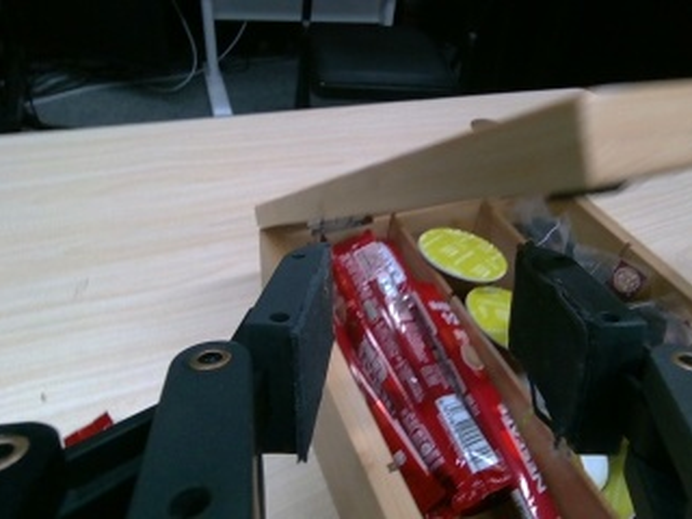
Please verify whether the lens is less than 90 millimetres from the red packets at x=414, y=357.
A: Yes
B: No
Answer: B: No
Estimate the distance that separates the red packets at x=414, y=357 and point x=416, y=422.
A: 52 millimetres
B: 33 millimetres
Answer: B: 33 millimetres
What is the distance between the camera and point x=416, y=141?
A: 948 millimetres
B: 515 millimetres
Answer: B: 515 millimetres
